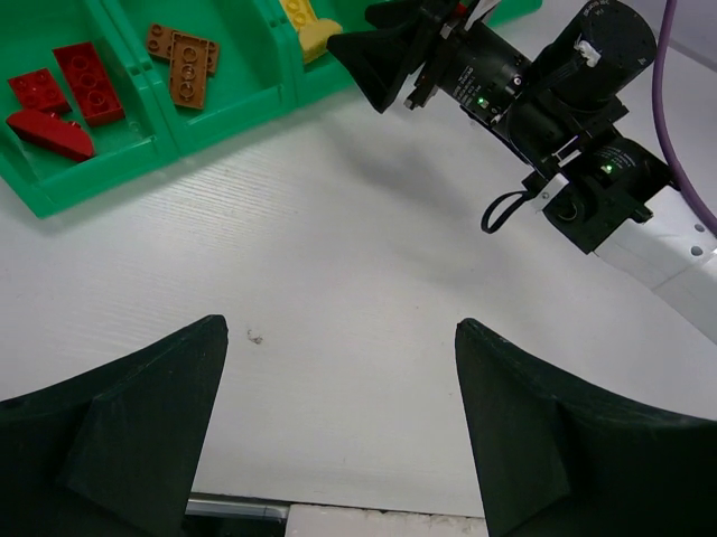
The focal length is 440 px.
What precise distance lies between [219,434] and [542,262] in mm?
404

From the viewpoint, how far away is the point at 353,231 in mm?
449

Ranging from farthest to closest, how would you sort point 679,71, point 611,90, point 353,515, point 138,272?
1. point 679,71
2. point 353,515
3. point 138,272
4. point 611,90

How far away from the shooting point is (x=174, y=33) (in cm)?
38.9

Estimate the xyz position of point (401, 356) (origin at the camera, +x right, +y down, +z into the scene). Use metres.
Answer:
(0.049, 0.083, 0.451)

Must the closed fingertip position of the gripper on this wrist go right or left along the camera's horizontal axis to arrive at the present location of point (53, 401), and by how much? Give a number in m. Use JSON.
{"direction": "left", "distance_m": 0.047}

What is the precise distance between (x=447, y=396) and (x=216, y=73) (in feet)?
1.308

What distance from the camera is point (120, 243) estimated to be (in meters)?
0.377

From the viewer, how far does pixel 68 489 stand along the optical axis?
6.9 centimetres

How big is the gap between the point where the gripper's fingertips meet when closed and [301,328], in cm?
27.7

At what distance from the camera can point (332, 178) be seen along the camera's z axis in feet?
1.470

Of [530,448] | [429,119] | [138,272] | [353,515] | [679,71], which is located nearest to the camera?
[530,448]

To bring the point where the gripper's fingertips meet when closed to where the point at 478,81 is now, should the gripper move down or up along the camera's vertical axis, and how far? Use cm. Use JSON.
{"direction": "up", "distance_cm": 15.6}

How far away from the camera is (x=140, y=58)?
12.70 inches

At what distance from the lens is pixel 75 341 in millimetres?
358

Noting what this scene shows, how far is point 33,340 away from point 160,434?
1.078ft

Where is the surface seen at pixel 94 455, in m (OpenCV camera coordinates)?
(-0.045, 0.031, 0.075)

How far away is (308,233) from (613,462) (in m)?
0.390

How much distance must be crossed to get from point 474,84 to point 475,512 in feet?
1.370

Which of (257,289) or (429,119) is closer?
(257,289)

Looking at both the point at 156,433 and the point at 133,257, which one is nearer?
the point at 156,433

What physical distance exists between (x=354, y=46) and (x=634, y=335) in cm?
49.2

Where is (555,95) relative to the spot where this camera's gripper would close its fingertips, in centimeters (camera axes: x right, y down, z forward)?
(13.8, -13.6, 13.7)

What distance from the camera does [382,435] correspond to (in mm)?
435

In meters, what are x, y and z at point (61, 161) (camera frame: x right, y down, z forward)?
(-0.246, -0.096, 0.364)

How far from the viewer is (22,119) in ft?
1.095
